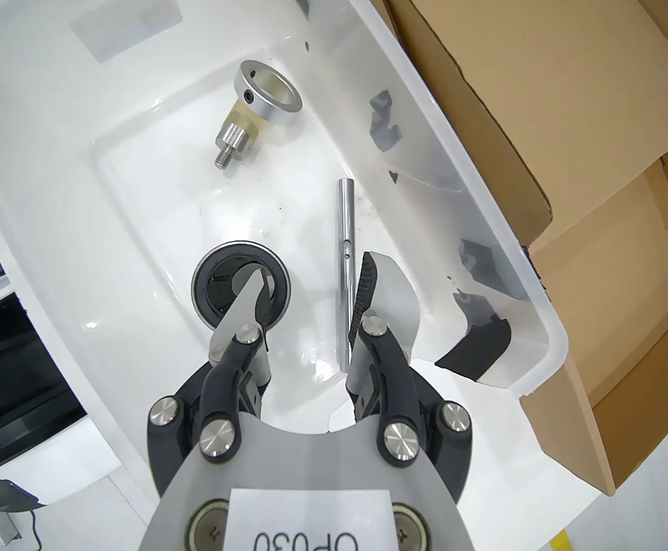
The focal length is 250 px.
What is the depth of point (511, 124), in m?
0.16
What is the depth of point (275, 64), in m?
0.19
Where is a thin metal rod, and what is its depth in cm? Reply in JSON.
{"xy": [346, 229], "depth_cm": 20.6}
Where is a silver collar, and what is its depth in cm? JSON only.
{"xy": [250, 86], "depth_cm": 15.4}
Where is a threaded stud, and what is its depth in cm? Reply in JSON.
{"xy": [235, 138], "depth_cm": 17.3}
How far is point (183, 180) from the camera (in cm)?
19.3
